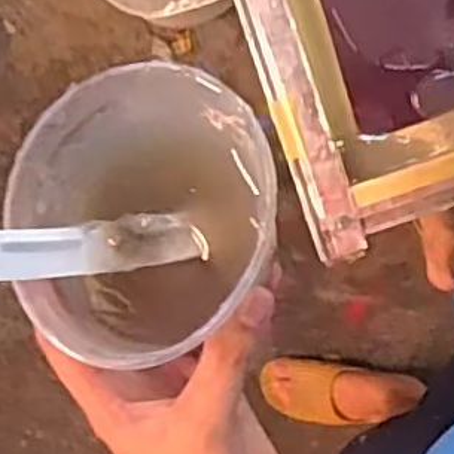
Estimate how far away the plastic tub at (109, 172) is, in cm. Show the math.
Edges: (145, 60), (145, 401)
Actual span ~ 15.0 cm
Apparent span = 401 - 60 = 341 px
Focal length ~ 830 px
Distance from the camera = focal length * actual span / apparent span = 830 * 15.0 / 341 = 36.5 cm
